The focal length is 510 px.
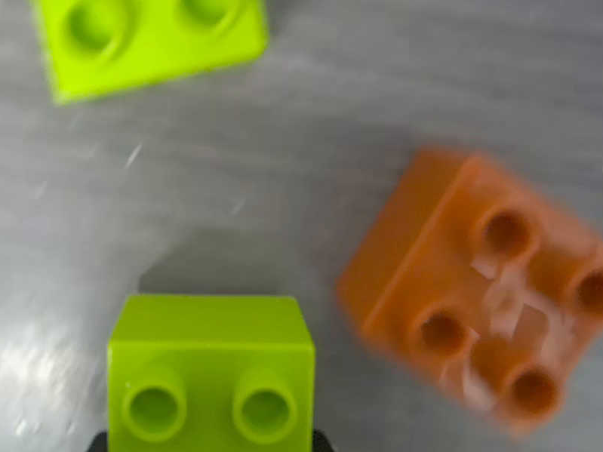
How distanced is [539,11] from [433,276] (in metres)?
0.050

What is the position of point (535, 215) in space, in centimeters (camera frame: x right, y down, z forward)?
(3.3, -0.2, 8.1)

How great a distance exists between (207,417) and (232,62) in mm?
50

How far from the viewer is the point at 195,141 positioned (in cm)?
9.0

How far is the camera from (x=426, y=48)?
0.307 ft

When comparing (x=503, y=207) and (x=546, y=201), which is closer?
(x=503, y=207)

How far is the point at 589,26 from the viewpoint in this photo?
0.320ft

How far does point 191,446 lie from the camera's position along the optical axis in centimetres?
8.0

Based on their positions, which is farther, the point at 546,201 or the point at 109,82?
the point at 546,201

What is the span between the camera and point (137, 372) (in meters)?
0.076

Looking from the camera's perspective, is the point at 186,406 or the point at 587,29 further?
the point at 587,29

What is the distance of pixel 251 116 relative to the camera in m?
0.091

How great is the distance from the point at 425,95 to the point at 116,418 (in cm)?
7.3

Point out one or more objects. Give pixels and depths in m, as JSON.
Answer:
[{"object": "small orange brick", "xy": [487, 291], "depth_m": 0.084}, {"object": "lime lego brick", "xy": [209, 415], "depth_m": 0.079}]

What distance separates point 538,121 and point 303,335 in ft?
0.186

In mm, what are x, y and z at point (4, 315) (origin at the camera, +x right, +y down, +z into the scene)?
(-58, 16, 92)

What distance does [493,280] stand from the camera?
8.3 cm

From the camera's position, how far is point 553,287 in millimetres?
83
